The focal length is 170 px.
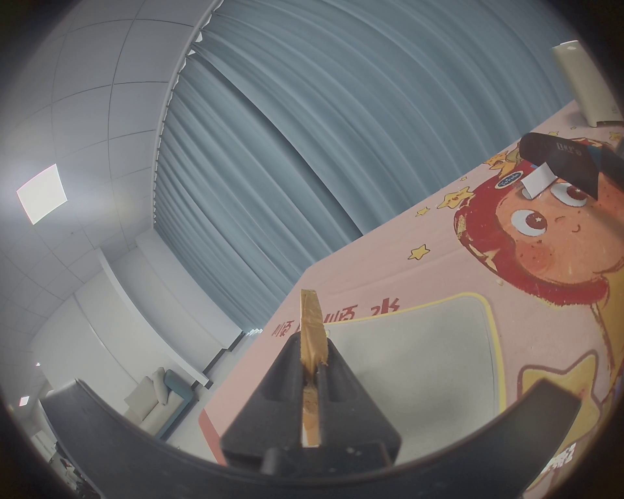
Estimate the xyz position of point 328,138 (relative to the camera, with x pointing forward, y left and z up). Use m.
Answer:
(0.829, -0.089, 0.615)

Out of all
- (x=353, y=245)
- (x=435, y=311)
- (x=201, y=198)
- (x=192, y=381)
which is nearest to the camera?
(x=435, y=311)

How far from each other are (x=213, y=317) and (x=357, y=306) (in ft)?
11.260

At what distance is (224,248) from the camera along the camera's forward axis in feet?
5.819

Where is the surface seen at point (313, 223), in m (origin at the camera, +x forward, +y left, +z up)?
(1.133, -0.013, 0.178)

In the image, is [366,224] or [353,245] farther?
[366,224]

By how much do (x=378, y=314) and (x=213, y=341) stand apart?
141.41 inches

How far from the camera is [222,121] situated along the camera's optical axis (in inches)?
38.63

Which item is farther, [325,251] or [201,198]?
[201,198]

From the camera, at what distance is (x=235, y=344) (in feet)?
9.279

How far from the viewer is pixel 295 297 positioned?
1.560 feet

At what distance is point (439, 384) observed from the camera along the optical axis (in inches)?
3.31

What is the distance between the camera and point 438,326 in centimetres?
12.6

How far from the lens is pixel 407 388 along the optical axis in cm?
10.0

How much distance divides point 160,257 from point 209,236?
1.890 m

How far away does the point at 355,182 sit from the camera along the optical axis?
90.7 cm

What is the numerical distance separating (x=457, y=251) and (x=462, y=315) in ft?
0.335
